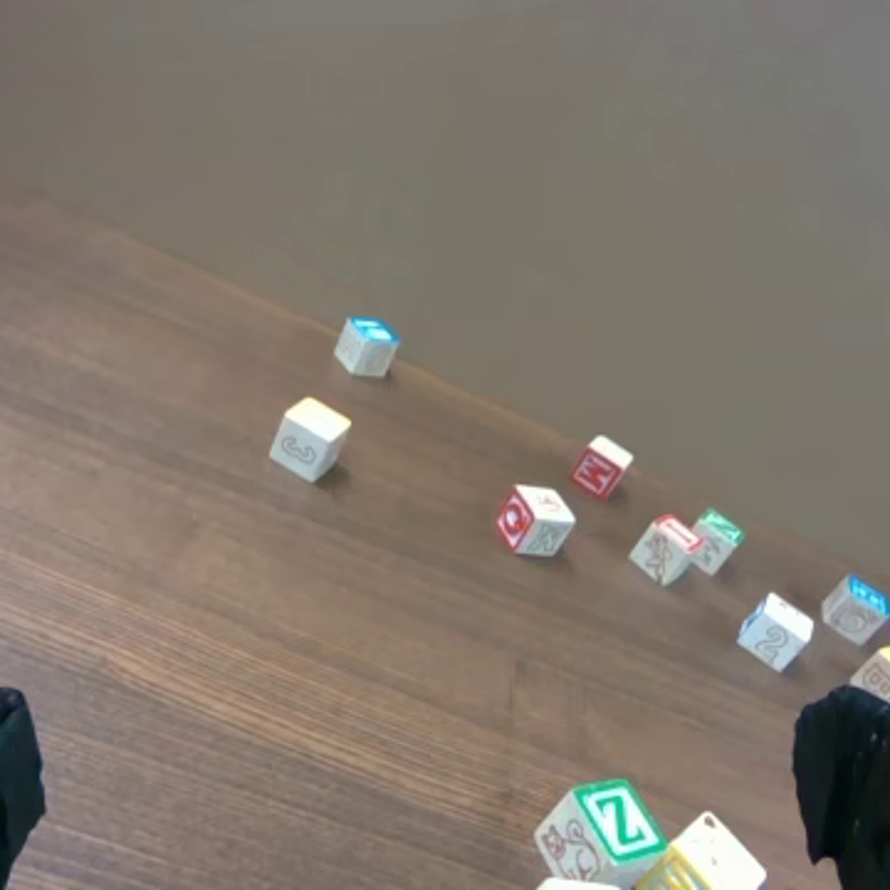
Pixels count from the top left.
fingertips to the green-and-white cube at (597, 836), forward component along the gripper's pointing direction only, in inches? About 4.8 inches along the axis.
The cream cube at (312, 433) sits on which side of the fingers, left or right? Left for the cream cube at (312, 433).
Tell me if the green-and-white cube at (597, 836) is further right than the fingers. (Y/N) Y
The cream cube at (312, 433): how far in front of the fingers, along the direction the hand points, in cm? Around 31.9 centimetres forward.
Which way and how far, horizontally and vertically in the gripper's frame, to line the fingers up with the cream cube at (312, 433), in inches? Aligning the claw with the cream cube at (312, 433) in gripper coordinates takes 2.5 inches left and 4.4 inches down.
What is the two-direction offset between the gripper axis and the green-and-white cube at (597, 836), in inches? Move the gripper 2.3 inches right and 6.9 inches down.
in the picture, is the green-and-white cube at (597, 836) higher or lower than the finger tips In the picture, the green-and-white cube at (597, 836) appears lower than the finger tips.
